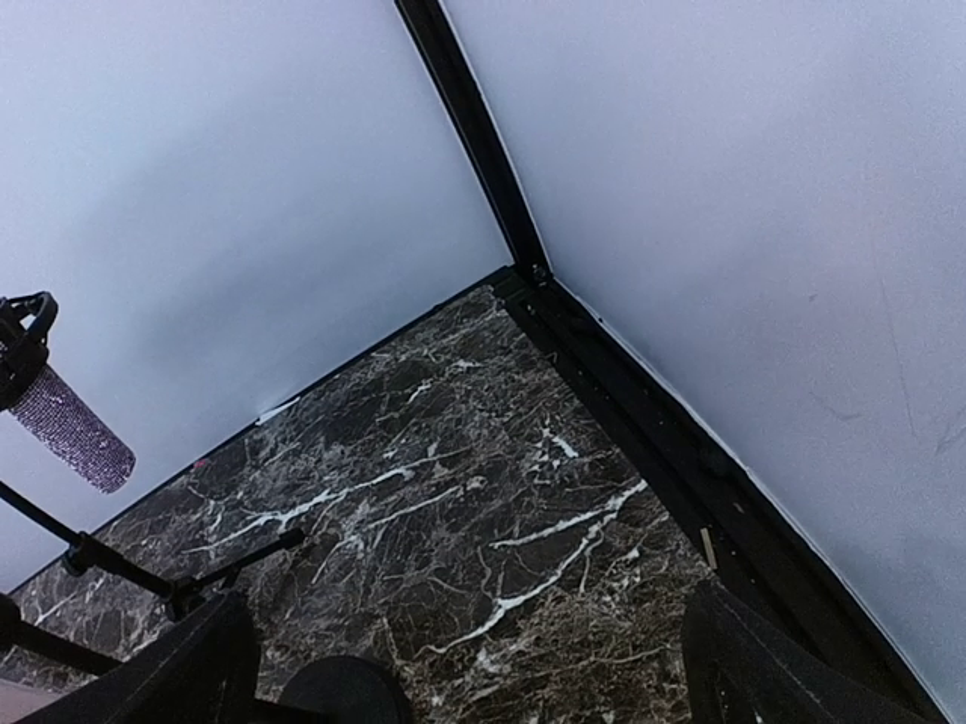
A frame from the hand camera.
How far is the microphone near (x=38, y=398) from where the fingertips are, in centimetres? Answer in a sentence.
Measured at the fingertips, my distance to the microphone near (x=38, y=398) is 27.9 centimetres.

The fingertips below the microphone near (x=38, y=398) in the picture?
Yes.

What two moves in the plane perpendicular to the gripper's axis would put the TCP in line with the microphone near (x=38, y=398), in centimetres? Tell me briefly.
It's 24.5 centimetres left and 2.7 centimetres down.

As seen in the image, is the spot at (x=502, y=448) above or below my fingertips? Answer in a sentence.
In the image, the spot at (x=502, y=448) is above the fingertips.

